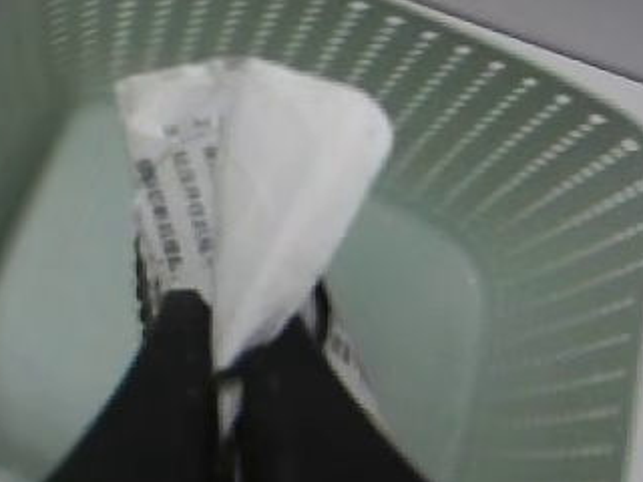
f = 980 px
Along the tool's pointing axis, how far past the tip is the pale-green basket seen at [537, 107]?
16.0 cm
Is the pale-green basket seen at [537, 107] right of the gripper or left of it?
right
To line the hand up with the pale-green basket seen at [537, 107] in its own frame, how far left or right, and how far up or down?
right: 9.0 cm / down: 2.7 cm
